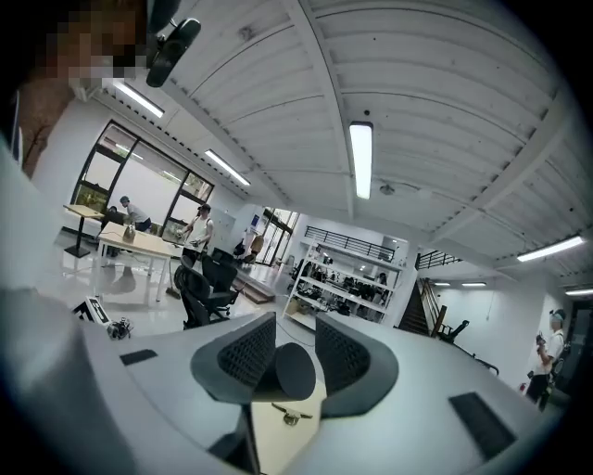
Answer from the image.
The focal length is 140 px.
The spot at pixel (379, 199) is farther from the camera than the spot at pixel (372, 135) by 1.4 m.
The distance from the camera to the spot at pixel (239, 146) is 2.3 m.
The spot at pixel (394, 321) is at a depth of 2.2 m.
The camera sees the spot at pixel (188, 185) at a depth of 3.5 m.
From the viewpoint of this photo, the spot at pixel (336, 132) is 1.2 m away.
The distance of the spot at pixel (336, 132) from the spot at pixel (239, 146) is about 2.0 m.
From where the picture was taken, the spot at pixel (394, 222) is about 2.9 m away.
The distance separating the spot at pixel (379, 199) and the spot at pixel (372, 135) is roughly 1.7 m.
